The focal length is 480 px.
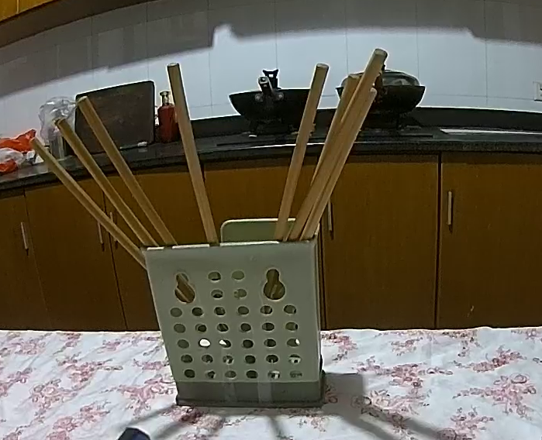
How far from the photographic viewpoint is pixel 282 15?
1968 millimetres

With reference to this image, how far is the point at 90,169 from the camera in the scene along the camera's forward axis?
329 millimetres

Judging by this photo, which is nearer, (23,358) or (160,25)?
(23,358)

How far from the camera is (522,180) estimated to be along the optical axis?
4.564 feet

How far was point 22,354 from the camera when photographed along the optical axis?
51.2 cm

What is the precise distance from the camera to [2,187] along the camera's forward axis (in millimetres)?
1731

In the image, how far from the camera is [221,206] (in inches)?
62.35

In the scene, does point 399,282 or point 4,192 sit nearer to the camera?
point 399,282

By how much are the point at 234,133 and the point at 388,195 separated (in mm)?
861

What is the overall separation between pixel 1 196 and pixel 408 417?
1.87 m

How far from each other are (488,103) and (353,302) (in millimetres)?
1080

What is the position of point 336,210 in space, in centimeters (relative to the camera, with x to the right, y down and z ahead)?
(21.0, -3.2, 152.3)

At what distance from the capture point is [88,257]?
171.5 cm

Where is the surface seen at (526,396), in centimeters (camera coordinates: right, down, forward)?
(21.9, 14.8, 34.6)

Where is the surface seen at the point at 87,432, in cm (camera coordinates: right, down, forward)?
(-16.4, 17.1, 35.6)

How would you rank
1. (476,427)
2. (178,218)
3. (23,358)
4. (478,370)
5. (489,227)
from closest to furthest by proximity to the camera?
(476,427) → (478,370) → (23,358) → (489,227) → (178,218)

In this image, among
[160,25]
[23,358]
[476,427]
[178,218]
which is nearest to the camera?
[476,427]

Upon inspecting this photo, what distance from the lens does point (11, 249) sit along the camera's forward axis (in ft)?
5.83

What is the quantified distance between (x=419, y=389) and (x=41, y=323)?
6.073ft

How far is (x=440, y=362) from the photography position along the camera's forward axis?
42.0cm

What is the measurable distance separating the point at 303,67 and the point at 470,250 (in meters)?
1.06

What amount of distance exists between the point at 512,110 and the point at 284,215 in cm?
191.3

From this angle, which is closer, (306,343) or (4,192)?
(306,343)
